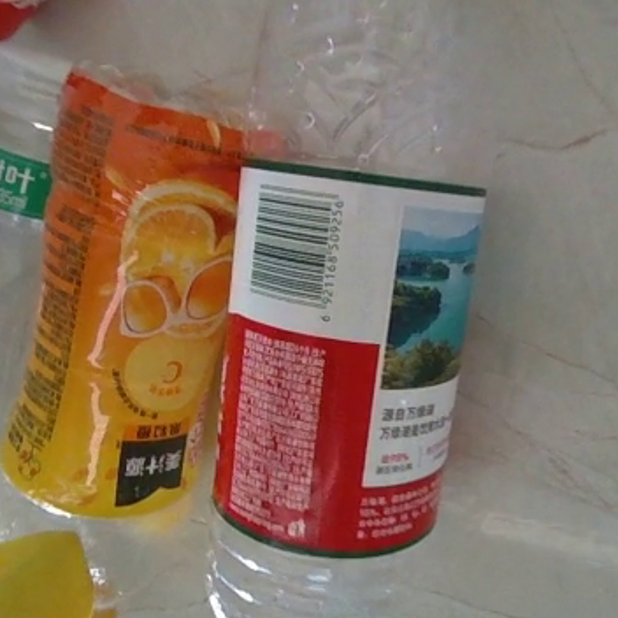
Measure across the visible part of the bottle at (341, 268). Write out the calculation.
True size: about 5.7 cm
Edges: (235, 257), (471, 282)
Size in pixels = sqrt((471 - 235)^2 + (282 - 257)^2) = 237 px
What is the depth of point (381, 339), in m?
0.156
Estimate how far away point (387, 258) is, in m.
0.152
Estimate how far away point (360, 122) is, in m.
0.199
